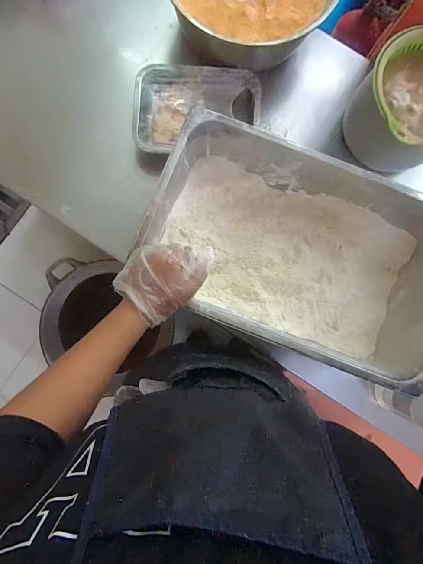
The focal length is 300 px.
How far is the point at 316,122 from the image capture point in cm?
68.0

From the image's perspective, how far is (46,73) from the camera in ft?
2.86

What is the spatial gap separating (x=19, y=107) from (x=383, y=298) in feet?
3.76

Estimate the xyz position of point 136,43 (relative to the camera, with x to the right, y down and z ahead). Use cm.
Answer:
(-23.2, -73.8, 88.7)

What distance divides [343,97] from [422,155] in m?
0.23

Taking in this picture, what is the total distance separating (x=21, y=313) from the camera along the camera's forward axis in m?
1.58

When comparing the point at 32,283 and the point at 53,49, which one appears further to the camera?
the point at 32,283

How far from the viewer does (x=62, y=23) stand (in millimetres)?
790

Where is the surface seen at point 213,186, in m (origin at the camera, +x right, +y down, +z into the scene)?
(0.004, -0.202, 0.621)

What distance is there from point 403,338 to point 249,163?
44.3 cm

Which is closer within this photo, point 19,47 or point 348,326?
point 348,326

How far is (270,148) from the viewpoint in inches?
20.99

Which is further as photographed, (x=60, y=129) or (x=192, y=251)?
(x=60, y=129)

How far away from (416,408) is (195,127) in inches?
23.54

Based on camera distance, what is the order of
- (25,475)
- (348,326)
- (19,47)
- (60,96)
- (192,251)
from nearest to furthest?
(25,475)
(192,251)
(348,326)
(19,47)
(60,96)

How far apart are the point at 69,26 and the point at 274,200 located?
2.545 ft

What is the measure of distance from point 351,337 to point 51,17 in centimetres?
111.0

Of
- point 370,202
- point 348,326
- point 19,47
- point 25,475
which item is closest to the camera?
point 25,475

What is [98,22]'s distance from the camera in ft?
2.65

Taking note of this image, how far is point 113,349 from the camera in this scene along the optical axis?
1.382 feet

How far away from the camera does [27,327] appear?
1613 millimetres

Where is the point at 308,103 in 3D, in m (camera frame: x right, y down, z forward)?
(0.218, -0.406, 0.669)

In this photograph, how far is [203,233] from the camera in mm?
630
